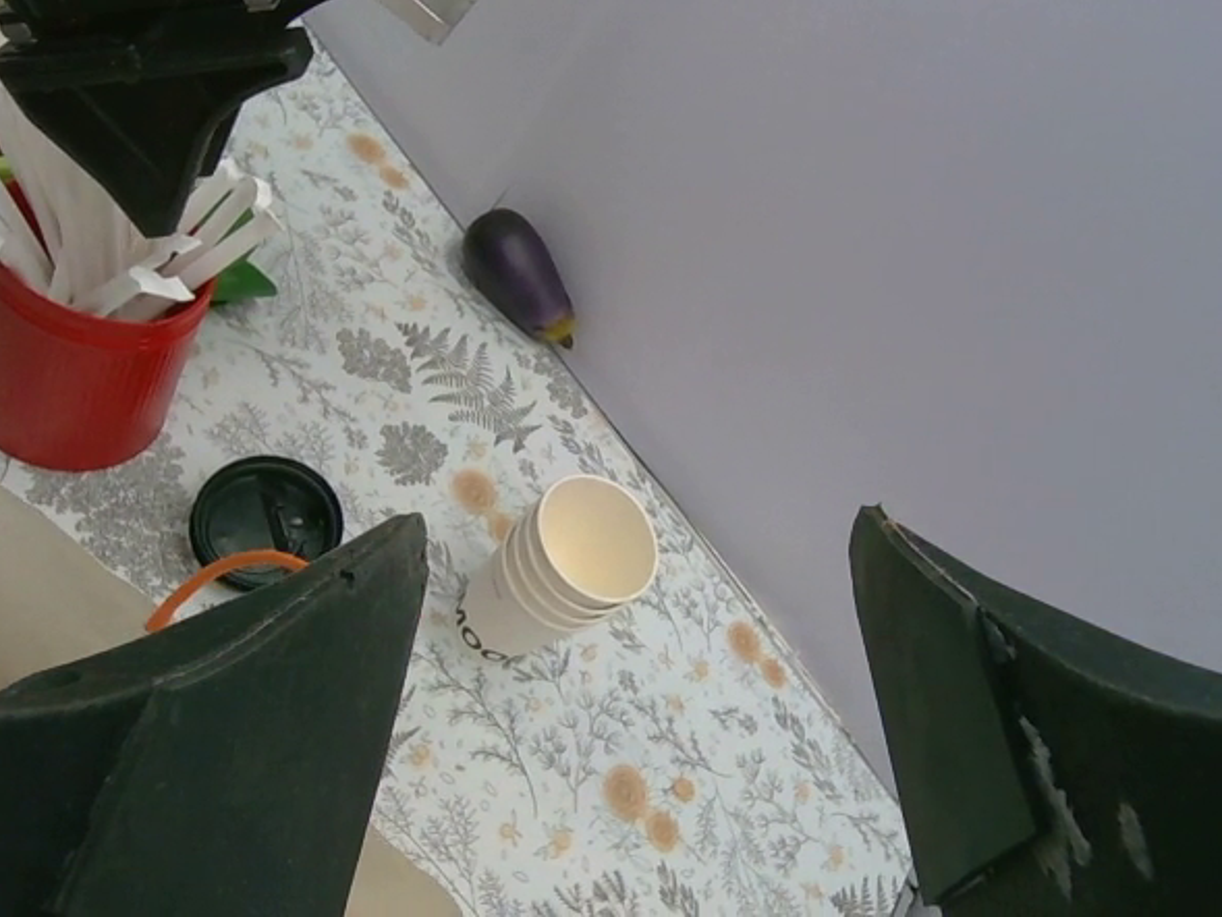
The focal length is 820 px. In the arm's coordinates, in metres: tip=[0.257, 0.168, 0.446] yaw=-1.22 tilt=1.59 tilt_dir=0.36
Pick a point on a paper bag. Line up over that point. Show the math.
Paper bag: pixel (52, 606)
Going straight down, the gripper lands: below the picture
Offset right in the picture: about -0.095 m
Offset up in the picture: about 0.045 m
Picture right, in the arm's axes = (cos(yaw), sin(yaw)) = (cos(-1.22), sin(-1.22)) = (0.344, -0.939)
Picture up, in the arm's axes = (-sin(yaw), cos(yaw)) = (0.939, 0.344)
Move = offset right * picture right + offset up * picture up = -0.095 * (0.344, -0.939) + 0.045 * (0.939, 0.344) = (0.010, 0.105) m
Target = tip + move = (0.257, 0.168) + (0.010, 0.105) = (0.267, 0.273) m
Length of the move = sqrt(0.010^2 + 0.105^2) = 0.105 m
Lined up before the move (within 0.02 m)? 0.105 >= 0.02, so no
